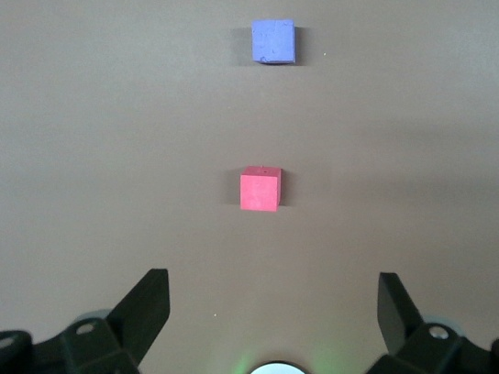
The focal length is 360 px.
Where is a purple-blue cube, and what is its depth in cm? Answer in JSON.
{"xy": [273, 35], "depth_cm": 52.5}
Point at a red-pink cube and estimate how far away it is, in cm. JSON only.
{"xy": [260, 181], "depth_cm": 57.3}
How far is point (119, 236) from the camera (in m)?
0.670
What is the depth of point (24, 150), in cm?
64.3
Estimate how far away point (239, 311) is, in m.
0.690
